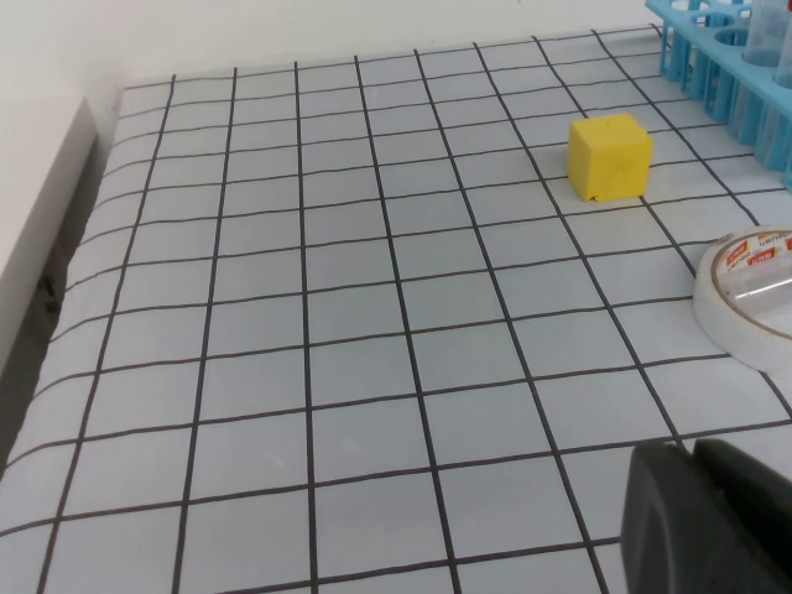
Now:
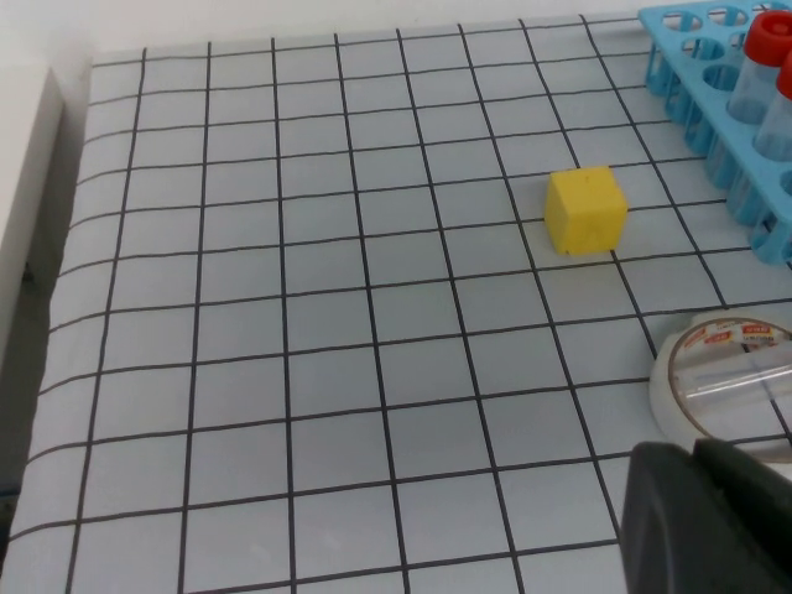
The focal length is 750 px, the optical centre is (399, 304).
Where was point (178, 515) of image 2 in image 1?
[188, 430]
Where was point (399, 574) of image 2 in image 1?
[428, 474]
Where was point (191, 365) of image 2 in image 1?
[206, 305]
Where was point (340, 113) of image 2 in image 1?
[360, 110]
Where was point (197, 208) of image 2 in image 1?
[218, 185]
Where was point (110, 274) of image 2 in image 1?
[129, 237]
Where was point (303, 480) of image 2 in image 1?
[323, 396]
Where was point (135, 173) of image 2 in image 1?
[159, 162]
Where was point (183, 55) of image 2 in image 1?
[211, 76]
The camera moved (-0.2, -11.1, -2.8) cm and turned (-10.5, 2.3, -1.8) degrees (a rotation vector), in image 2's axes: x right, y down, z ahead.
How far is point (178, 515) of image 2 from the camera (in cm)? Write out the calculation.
Same point in image 1: (188, 430)
Lens distortion: small
Corrected for the turn = (188, 430) rotated by (10.5, -2.3, 1.8) degrees = (156, 285)
Parallax in y = 285 - 515 = -230 px
Pixels from centre = 285 - 304 = -19 px
Depth = (focal length · move down - pixels from centre · move ahead) / parallax = (750 · (-11.1) - (-19) · (-2.8)) / (-230) = (-8325 - 53.2) / (-230) = -8378.2 / (-230) = 36.4 cm
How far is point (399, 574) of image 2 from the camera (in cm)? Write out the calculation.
Same point in image 1: (428, 474)
Lens distortion: small
Corrected for the turn = (428, 474) rotated by (10.5, -2.3, 1.8) degrees = (394, 334)
Parallax in y = 334 - 574 = -240 px
Pixels from centre = 334 - 304 = 30 px
Depth = (focal length · move down - pixels from centre · move ahead) / parallax = (750 · (-11.1) - 30 · (-2.8)) / (-240) = (-8325 - (-84)) / (-240) = -8241 / (-240) = 34.3 cm
